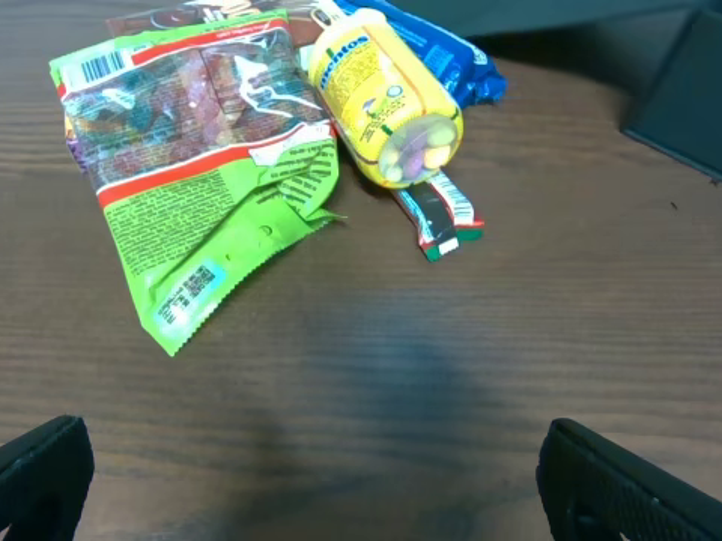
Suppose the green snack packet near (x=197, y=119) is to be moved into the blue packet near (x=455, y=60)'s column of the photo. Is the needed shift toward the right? Yes
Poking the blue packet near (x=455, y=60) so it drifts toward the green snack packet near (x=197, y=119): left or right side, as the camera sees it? Right
